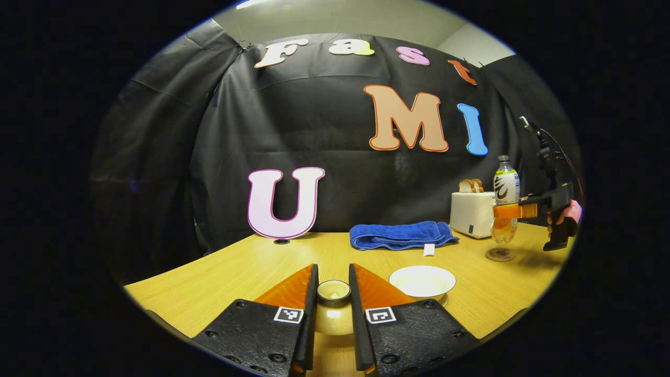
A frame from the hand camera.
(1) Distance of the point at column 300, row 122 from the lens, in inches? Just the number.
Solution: 25.1
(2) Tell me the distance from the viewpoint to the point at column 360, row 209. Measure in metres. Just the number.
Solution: 0.667
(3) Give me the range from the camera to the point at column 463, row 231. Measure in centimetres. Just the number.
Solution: 48.5
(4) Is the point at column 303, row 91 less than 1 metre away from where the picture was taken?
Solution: Yes.
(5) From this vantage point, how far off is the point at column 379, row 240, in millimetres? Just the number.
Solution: 471
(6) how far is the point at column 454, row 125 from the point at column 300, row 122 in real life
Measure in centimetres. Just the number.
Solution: 70.8
